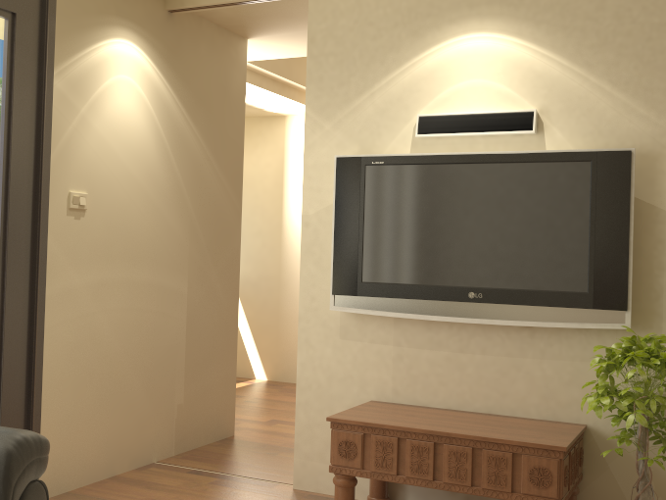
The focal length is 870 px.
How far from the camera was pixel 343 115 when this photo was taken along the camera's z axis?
437 centimetres

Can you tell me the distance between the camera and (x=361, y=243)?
13.7ft

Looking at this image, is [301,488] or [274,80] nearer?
[301,488]

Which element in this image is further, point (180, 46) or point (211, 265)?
point (211, 265)

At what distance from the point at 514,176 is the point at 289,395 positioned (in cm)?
396

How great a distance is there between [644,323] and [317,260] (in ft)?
5.12

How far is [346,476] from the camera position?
377 centimetres

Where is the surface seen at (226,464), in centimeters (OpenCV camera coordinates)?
(-60, 121, 490)

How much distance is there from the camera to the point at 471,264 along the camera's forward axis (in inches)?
156

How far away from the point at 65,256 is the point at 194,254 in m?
1.14

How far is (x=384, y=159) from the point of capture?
13.6 feet

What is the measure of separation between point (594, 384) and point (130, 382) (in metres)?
2.37

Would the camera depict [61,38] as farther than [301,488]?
No

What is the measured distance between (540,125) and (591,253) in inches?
25.1

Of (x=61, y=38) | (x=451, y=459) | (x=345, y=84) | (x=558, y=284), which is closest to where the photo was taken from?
(x=451, y=459)

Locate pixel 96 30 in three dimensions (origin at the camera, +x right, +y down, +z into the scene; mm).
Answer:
(-1189, -1101, 4299)

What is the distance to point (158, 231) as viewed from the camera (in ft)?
15.8

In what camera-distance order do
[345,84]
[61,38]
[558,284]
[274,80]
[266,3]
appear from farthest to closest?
[274,80] > [266,3] > [345,84] > [61,38] > [558,284]

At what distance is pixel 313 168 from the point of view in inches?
174

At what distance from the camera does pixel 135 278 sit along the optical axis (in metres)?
4.65

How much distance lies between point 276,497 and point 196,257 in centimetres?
159

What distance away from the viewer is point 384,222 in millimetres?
4147

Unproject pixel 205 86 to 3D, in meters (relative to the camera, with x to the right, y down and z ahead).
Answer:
(-0.78, -0.99, 5.23)
